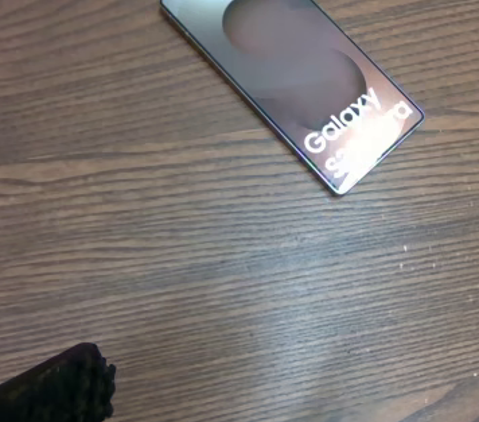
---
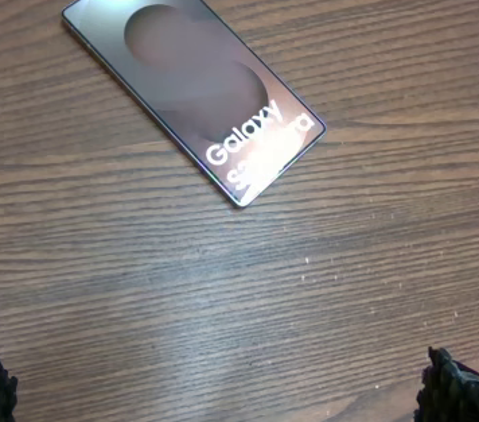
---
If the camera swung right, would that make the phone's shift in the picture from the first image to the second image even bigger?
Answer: Yes
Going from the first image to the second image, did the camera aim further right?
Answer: Yes
